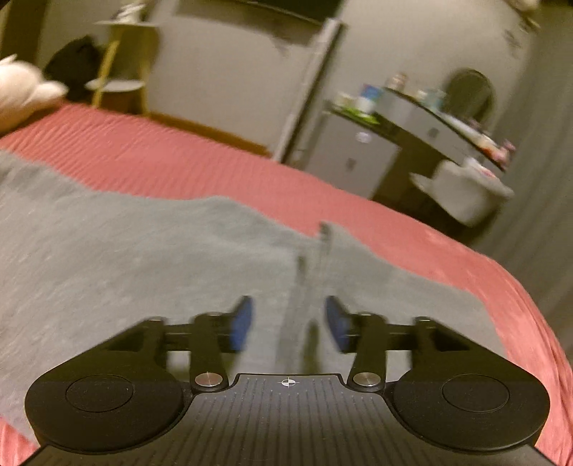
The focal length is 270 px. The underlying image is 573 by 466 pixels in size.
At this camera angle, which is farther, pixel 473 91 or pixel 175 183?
pixel 473 91

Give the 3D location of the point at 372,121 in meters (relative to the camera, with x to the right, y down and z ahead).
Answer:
(0.454, -0.627, 1.316)

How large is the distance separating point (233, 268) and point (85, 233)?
12.1cm

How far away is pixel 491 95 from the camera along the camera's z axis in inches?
50.33

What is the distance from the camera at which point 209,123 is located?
1.627 meters

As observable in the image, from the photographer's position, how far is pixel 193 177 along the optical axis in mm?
328

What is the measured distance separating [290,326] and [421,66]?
176.6 centimetres

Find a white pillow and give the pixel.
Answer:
(21, 93)

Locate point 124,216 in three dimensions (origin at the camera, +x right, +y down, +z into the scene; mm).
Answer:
(-129, -17, 184)

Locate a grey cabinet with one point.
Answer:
(351, 153)

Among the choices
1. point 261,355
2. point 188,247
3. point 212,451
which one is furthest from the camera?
point 188,247

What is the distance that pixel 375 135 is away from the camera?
122.7 cm

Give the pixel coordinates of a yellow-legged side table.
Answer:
(121, 82)

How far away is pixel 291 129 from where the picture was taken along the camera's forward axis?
4.549 feet

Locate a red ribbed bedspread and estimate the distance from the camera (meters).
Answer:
(214, 161), 0.380 meters

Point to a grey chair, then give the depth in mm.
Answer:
[465,193], 1142 mm

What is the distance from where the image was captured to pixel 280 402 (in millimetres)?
55

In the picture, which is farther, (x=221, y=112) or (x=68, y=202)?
(x=221, y=112)

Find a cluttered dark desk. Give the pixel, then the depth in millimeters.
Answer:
[429,118], 1160 millimeters

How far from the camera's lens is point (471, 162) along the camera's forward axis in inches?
44.75

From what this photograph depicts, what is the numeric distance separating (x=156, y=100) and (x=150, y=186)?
1.665 metres

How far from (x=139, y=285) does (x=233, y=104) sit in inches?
66.08

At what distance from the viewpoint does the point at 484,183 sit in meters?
1.058
